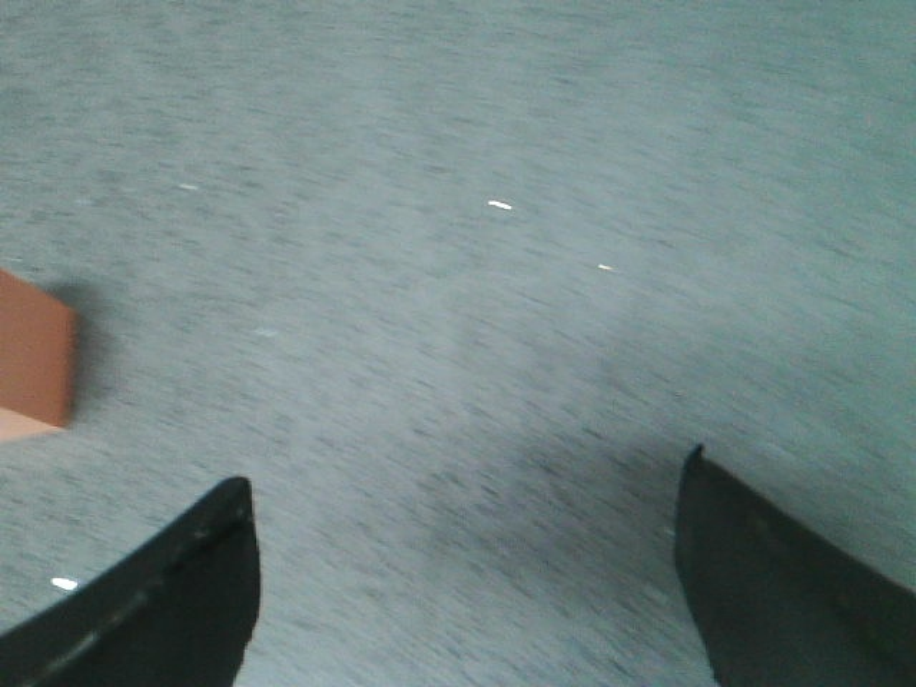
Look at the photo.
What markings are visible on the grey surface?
Small, scattered white flecks
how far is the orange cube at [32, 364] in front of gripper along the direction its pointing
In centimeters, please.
The orange cube at [32, 364] lies ahead of the gripper tips, along the gripper axis, by 18.1 cm.
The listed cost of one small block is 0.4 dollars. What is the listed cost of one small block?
0.4 dollars
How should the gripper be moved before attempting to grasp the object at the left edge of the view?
Move left and centre over it
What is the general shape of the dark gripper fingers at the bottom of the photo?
Tapered, with pointed tips
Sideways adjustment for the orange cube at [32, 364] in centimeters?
The left-right offset of the orange cube at [32, 364] with respect to the end effector is 18.5 cm left.
